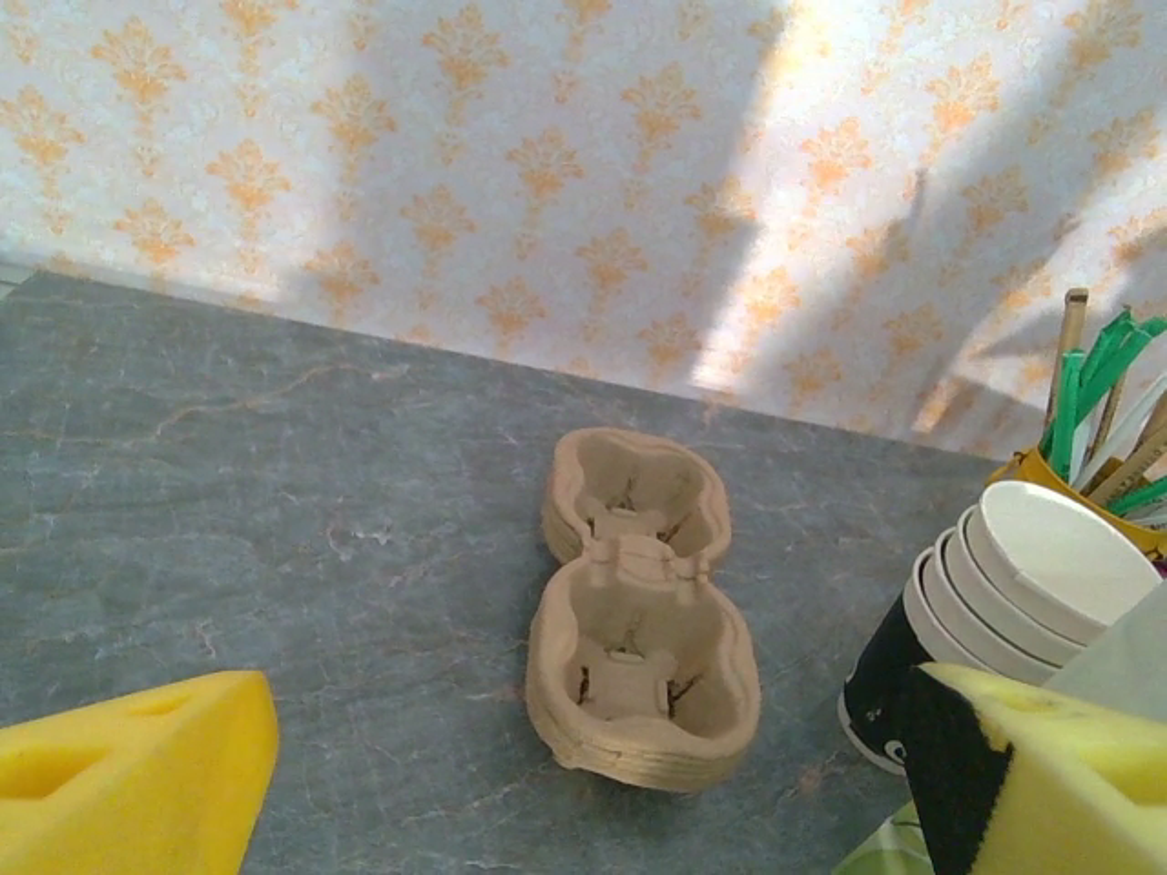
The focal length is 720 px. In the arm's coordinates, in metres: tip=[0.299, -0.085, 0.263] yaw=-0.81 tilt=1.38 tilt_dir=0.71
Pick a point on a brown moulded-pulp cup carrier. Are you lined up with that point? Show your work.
Brown moulded-pulp cup carrier: pixel (640, 631)
Spot straight below the gripper: below the picture
Error right in the picture: about 0.090 m
Error up in the picture: about 0.186 m
Picture right, in the arm's axes = (cos(yaw), sin(yaw)) = (cos(-0.81), sin(-0.81)) = (0.689, -0.724)
Picture up, in the arm's axes = (-sin(yaw), cos(yaw)) = (0.724, 0.689)
Move = error right * picture right + error up * picture up = 0.090 * (0.689, -0.724) + 0.186 * (0.724, 0.689) = (0.197, 0.063) m
Target = tip + move = (0.299, -0.085) + (0.197, 0.063) = (0.496, -0.022) m
Distance to move = sqrt(0.197^2 + 0.063^2) = 0.207 m
Lined up (within 0.02 m)? 0.207 >= 0.02, so no
